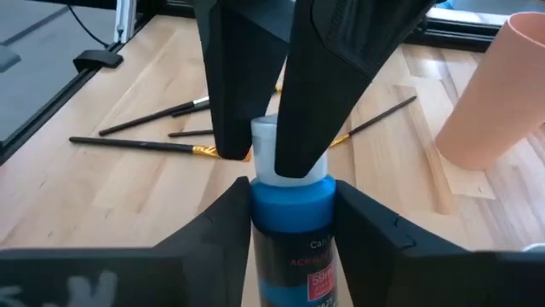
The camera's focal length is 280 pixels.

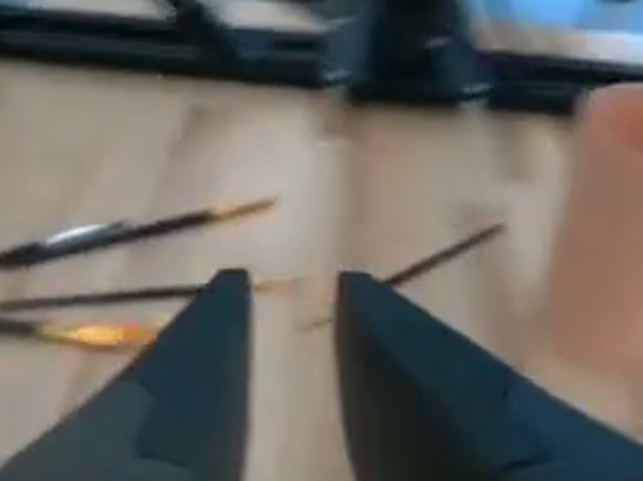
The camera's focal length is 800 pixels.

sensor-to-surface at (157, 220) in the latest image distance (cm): 48.5
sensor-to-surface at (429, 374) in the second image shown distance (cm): 7.6
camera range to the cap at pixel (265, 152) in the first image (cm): 9.2
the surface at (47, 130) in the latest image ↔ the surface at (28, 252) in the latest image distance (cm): 14.3
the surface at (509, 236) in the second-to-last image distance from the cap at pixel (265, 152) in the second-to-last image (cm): 26.3
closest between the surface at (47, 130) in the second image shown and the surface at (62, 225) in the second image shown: surface at (62, 225) in the second image shown
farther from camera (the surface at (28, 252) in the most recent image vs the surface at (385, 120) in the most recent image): surface at (385, 120) in the most recent image
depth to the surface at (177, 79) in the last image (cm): 63.4
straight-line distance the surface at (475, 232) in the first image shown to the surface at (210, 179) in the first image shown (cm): 23.9
